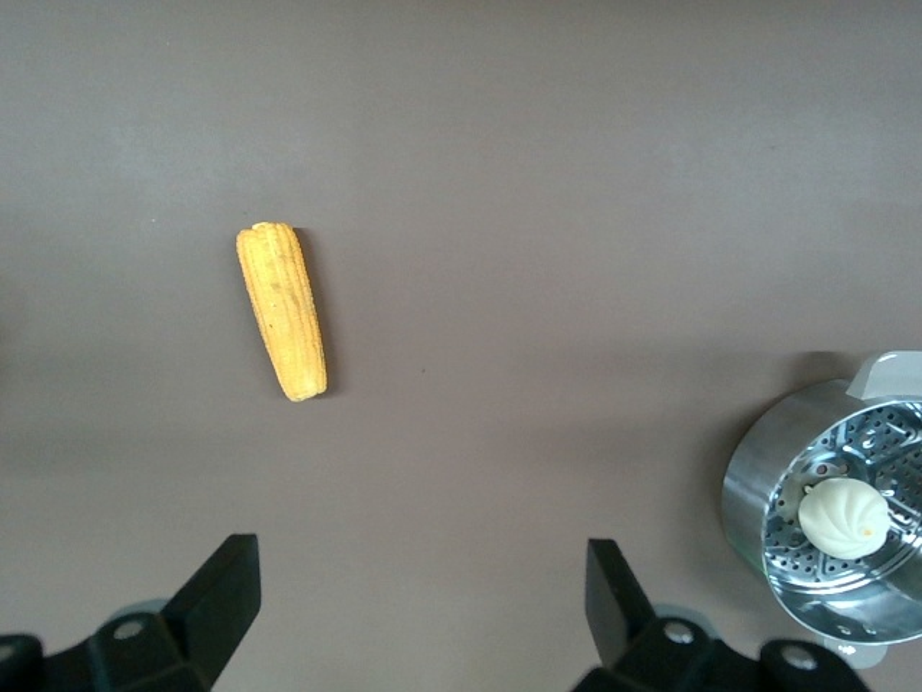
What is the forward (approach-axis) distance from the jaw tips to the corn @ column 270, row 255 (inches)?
Around 12.2 in.
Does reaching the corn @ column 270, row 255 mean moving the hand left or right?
Left.
